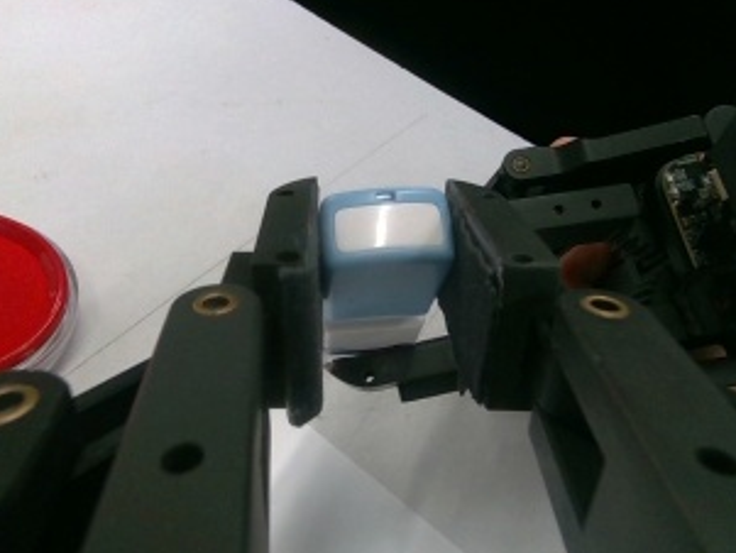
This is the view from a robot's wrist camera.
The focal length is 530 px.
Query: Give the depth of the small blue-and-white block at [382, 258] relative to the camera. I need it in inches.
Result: 3.8 inches.
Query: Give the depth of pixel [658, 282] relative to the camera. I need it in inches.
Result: 5.6 inches.
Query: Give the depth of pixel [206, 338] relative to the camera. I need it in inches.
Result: 2.7 inches.
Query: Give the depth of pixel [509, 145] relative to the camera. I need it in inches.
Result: 17.1 inches.
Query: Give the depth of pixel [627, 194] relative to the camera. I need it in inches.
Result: 5.6 inches.
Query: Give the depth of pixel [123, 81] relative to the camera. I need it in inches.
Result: 11.8 inches.
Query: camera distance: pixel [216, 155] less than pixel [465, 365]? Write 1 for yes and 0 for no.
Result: 0
